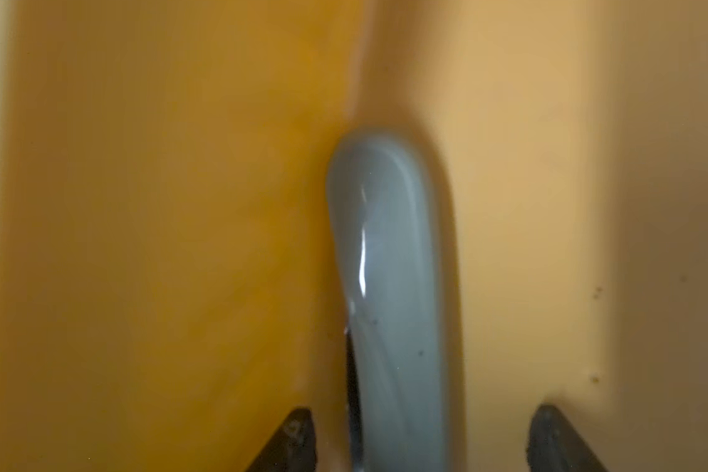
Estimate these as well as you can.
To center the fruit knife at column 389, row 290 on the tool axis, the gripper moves 5 millimeters left and 30 millimeters up.
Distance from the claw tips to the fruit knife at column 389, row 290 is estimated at 32 millimeters.
